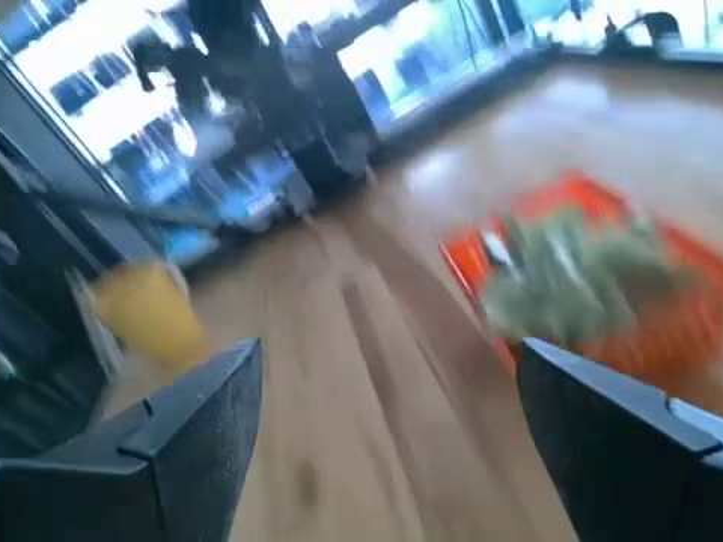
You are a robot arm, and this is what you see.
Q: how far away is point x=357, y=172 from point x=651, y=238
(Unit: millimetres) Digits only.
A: 478
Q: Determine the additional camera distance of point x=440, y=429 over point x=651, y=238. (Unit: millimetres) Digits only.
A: 51
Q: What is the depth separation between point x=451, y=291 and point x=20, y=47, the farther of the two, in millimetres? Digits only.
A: 2140
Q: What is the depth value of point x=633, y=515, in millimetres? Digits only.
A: 71
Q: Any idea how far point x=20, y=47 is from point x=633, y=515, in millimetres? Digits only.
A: 3341
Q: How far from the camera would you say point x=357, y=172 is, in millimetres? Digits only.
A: 691
